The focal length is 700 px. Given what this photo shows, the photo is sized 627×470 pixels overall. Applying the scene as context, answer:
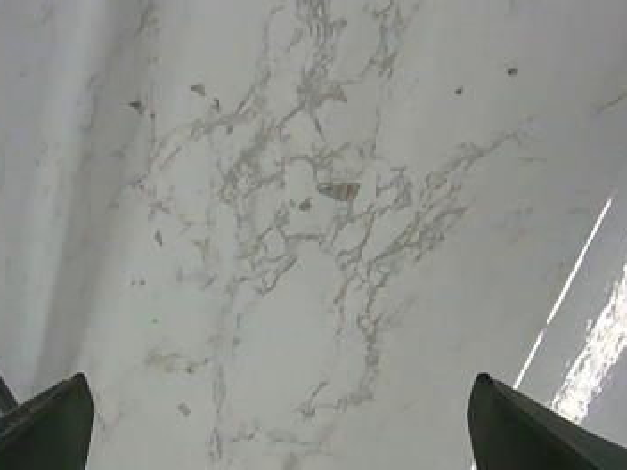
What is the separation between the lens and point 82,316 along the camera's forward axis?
0.489 meters

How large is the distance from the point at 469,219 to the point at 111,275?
27.5cm

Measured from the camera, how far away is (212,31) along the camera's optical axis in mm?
393

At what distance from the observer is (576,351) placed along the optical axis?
23.8 cm

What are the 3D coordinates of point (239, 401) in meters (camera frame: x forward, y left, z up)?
(0.362, 0.039, -0.088)

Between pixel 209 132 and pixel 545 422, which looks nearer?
pixel 545 422

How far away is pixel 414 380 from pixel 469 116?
0.107m

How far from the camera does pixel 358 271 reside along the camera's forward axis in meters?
0.309

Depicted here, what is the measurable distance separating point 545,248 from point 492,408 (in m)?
0.126

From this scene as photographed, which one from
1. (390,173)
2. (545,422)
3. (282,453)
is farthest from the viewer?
(282,453)

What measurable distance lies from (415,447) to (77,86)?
366 mm

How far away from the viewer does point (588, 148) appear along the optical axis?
24.1 cm

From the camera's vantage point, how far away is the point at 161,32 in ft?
1.418

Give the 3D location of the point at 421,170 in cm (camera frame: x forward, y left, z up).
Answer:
(28.9, -4.4, 2.6)

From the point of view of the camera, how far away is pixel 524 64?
0.260 meters

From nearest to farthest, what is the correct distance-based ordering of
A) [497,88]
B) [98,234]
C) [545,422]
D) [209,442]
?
[545,422]
[497,88]
[209,442]
[98,234]

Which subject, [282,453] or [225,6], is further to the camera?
[225,6]

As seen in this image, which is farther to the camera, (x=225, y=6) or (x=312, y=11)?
(x=225, y=6)

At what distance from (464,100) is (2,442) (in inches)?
8.67

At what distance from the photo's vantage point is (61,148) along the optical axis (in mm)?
523

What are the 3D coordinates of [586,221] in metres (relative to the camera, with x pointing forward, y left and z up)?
(0.239, -0.092, 0.004)

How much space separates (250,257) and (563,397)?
0.579 feet

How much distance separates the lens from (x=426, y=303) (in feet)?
0.927
